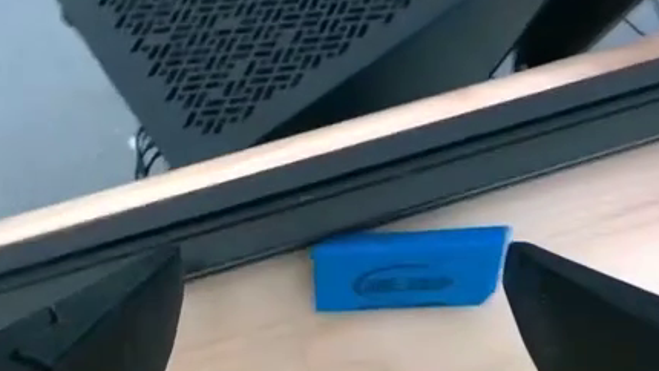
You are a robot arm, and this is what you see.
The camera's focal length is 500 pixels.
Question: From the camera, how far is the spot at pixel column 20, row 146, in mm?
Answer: The range from the camera to the spot at pixel column 20, row 146 is 975 millimeters.

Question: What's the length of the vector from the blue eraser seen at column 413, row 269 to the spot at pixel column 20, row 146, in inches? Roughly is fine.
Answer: The spot at pixel column 20, row 146 lies at a distance from the blue eraser seen at column 413, row 269 of about 42 inches.

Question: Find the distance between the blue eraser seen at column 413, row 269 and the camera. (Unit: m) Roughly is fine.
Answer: The camera is separated from the blue eraser seen at column 413, row 269 by 0.13 meters.

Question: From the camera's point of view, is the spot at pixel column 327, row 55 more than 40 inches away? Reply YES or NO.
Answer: NO

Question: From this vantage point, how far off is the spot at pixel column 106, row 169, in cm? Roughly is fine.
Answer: The distance between the lens and the spot at pixel column 106, row 169 is 97 centimeters.

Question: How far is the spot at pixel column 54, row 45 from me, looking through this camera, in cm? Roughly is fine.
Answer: The range from the camera to the spot at pixel column 54, row 45 is 104 centimeters.

